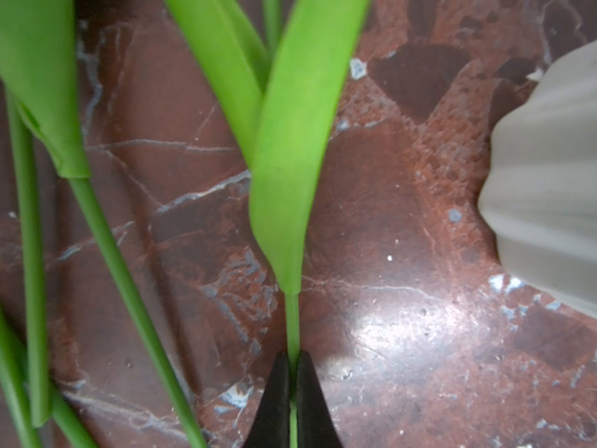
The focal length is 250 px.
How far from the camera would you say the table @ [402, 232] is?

9.2 cm

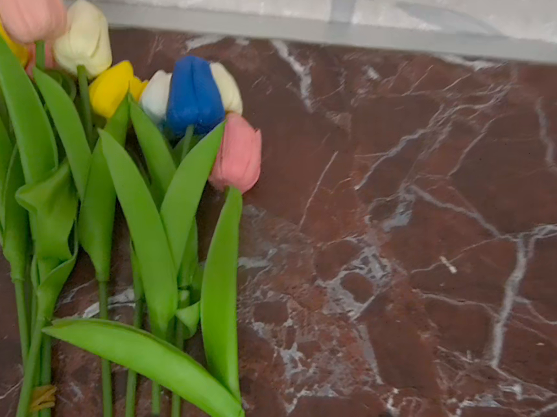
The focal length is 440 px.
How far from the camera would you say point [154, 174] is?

25.1 cm

